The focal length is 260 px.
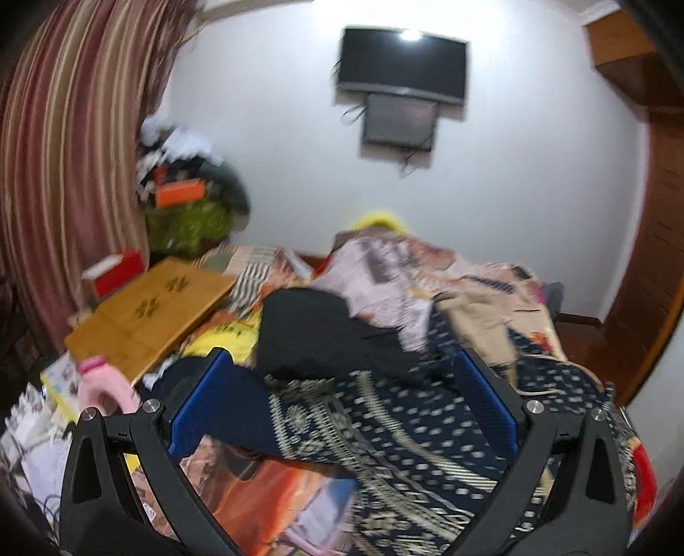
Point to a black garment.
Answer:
[325,334]

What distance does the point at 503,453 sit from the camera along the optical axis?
0.204ft

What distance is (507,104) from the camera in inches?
41.38

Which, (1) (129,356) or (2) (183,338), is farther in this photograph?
(2) (183,338)

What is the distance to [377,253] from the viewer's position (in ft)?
2.383

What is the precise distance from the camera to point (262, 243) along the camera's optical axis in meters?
1.679

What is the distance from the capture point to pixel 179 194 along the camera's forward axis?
43.71 inches

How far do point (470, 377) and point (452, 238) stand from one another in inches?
59.40

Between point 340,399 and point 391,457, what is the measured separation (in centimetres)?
11.4

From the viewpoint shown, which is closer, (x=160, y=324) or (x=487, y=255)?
(x=160, y=324)

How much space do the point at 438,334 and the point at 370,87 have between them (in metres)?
1.294

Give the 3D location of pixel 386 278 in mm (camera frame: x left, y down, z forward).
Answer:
(-112, 5, 672)

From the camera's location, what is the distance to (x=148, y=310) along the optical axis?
0.532m

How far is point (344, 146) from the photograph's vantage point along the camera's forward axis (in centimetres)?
135.0

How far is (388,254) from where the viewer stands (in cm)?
73.7

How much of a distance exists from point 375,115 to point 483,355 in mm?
1259

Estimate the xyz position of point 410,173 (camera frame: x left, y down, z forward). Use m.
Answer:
(-0.378, -0.574, 1.351)

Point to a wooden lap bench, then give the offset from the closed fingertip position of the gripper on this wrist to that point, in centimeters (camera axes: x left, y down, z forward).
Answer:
[150,312], offset (48.2, 5.7, 39.4)

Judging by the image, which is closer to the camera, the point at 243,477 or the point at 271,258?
the point at 243,477
